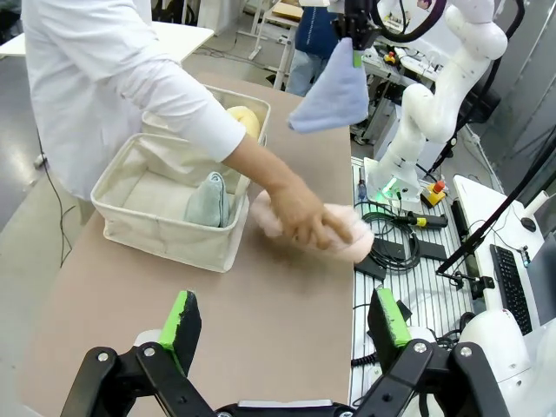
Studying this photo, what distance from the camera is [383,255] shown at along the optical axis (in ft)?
2.982

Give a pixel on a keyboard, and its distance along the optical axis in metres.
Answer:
(512,291), 0.843 metres

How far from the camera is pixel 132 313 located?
51.0 centimetres

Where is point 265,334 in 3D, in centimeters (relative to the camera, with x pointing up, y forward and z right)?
(-22.7, 55.0, -2.0)

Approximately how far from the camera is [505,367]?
343 mm

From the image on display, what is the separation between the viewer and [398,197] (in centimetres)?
107.1

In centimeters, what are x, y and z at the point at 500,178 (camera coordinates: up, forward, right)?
(38.5, 300.8, 262.8)

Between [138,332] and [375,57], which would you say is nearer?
[138,332]

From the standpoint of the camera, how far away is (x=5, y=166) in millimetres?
1619

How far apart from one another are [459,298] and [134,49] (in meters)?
1.099

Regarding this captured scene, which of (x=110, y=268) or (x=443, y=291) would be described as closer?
(x=110, y=268)

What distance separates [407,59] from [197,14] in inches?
115.28

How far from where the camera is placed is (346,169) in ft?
3.016

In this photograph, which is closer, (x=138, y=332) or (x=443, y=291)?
(x=138, y=332)

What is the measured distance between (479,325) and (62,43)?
863 mm

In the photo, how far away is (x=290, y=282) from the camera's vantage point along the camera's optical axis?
63.3 cm

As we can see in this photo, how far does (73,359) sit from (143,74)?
50.2 centimetres

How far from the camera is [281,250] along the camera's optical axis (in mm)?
681
